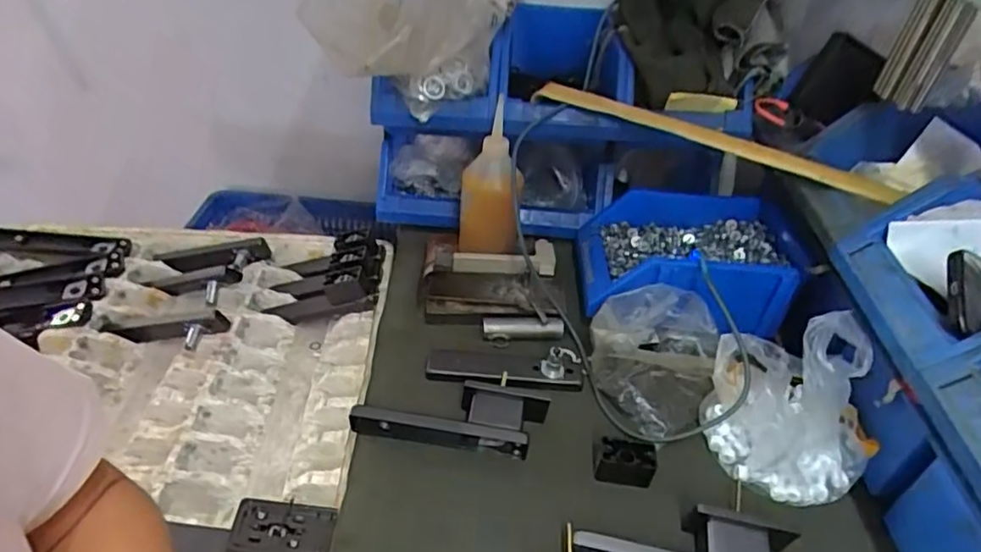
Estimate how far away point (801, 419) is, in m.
0.485
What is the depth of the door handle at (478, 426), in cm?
57.0
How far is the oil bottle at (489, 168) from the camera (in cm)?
69.6
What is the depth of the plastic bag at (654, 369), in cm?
62.0
